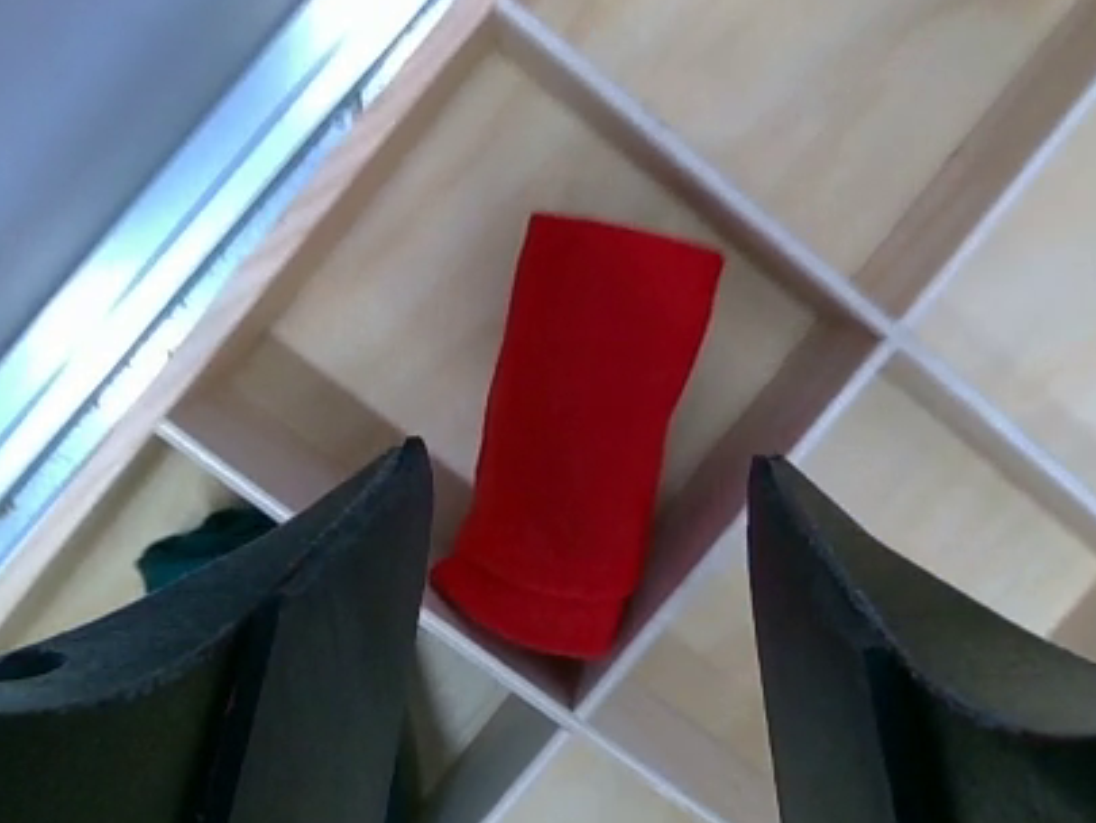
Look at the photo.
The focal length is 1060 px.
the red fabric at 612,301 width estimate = 4.0 cm
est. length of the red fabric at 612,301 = 9.0 cm
